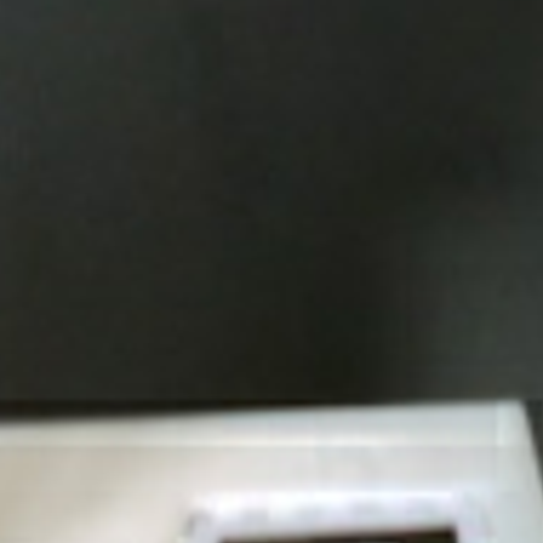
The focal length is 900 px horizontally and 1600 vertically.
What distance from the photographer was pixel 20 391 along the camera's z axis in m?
0.12

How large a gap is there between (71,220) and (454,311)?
49 mm

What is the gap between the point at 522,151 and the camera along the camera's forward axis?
0.11m

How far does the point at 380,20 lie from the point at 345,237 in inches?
0.64

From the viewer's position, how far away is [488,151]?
11.3 centimetres

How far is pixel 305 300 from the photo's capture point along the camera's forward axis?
0.12 m

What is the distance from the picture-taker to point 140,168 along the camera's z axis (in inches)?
4.61

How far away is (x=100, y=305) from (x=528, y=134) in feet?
0.18

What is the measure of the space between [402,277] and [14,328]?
0.05 m

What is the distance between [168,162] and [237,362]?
0.02 meters

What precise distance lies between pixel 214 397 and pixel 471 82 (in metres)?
0.04

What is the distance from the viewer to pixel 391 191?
11.5 cm

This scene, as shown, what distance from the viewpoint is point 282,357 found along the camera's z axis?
119 mm

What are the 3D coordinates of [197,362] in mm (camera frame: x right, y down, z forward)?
(-10, 7, 120)

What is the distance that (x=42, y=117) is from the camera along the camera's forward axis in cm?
11.7

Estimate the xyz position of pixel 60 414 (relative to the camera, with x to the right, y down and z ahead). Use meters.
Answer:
(-0.027, 0.010, 0.123)

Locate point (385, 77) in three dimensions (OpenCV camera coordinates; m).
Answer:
(0.014, -0.014, 0.113)

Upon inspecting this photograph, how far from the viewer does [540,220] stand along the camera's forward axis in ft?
0.37
